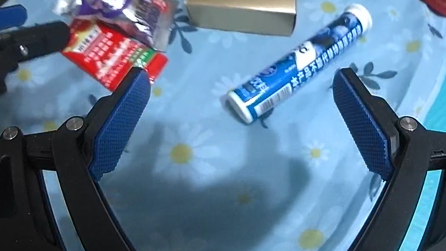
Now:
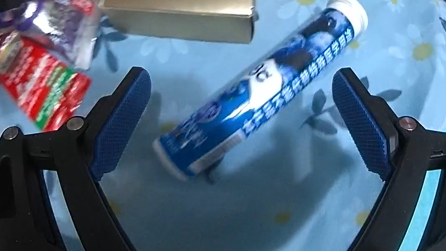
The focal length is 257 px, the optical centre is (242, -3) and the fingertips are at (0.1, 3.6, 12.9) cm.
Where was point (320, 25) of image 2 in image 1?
[339, 21]
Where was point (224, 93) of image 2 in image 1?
[278, 61]
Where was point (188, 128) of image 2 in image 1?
[255, 81]
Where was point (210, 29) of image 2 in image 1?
[264, 24]
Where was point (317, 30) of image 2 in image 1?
[338, 24]
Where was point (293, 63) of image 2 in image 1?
[322, 43]
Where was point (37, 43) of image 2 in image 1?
[119, 29]
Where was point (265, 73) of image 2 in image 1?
[304, 48]
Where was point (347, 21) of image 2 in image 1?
[358, 20]
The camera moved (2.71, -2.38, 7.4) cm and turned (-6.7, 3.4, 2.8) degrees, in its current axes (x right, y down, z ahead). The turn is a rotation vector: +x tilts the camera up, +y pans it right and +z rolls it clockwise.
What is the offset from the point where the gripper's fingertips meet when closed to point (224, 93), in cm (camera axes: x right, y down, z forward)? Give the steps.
Same point in image 1: (278, 61)
Lens distortion: small
Without the rotation = (278, 61) rotated by (6.7, -3.4, -2.8) degrees = (264, 28)
Shift in y = 28 - 93 = -65 px
Pixels from centre = 28 - (-3) = 31 px
Depth = (focal length * move down - pixels from centre * move ahead) / shift = (257 * (-2.38) - 31 * 7.4) / (-65) = (-611.66 - 229.4) / (-65) = -841.06 / (-65) = 12.9 cm
Right of the camera ~ -1.0 cm
Down from the camera ~ 5.1 cm
Offset = (right, down, depth) - fingertips = (-1.0, 5.1, 12.9) - (0.1, 3.6, 12.9) = (-1.1, 1.5, 0.0) cm
Is that point where the fingertips would close? maybe
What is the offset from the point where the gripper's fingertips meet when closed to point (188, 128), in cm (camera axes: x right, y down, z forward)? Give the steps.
Same point in image 1: (255, 81)
Lens distortion: too large to triangulate
Depth ~ 11.1 cm
Right of the camera ~ -2.6 cm
Down from the camera ~ 6.4 cm
Offset = (right, down, depth) - fingertips = (-2.6, 6.4, 11.1) - (0.1, 3.6, 12.9) = (-2.7, 2.8, -1.8) cm
Is that point where the fingertips would close? no
